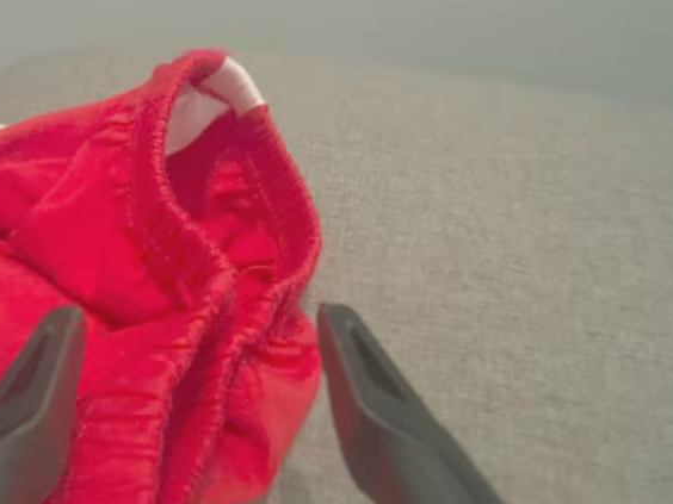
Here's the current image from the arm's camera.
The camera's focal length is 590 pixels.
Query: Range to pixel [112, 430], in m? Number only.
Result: 0.085
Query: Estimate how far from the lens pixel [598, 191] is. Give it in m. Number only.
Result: 0.254
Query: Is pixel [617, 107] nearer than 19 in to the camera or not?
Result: Yes.
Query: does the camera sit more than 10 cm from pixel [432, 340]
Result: Yes.
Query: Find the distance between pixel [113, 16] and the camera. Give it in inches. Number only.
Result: 23.2
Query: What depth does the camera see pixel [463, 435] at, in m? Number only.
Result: 0.159
